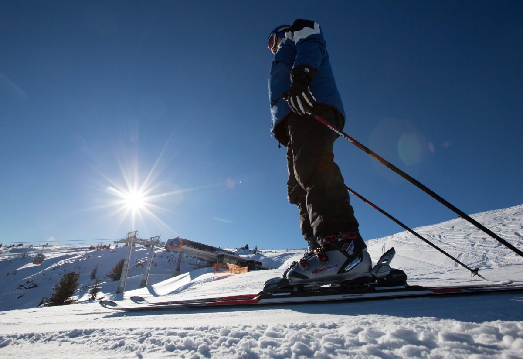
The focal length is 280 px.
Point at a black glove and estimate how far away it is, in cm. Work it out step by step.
Position in the image: (300, 90)
Endpoints: (298, 114), (303, 66)
Size in the image = sqrt((303 - 298)^2 + (114 - 66)^2) = 48 px
Real size ≈ 23.3 cm
Distance = focal length * real size / size in the image = 280 * 23.3 / 48 = 135.9 cm
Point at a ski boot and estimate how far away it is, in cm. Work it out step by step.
Position in the image: (328, 264)
Endpoints: (263, 287), (367, 253)
Size in the image = sqrt((367 - 263)^2 + (287 - 253)^2) = 109 px
Real size ≈ 45.4 cm
Distance = focal length * real size / size in the image = 280 * 45.4 / 109 = 116.6 cm
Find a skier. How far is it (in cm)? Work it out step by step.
Position in the image: (314, 157)
Endpoints: (293, 23), (334, 280)
Size in the image = sqrt((334 - 293)^2 + (280 - 23)^2) = 260 px
Real size ≈ 126.3 cm
Distance = focal length * real size / size in the image = 280 * 126.3 / 260 = 136.0 cm
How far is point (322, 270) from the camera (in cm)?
117.2
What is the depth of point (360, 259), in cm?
115.5
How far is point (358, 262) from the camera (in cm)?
115.0
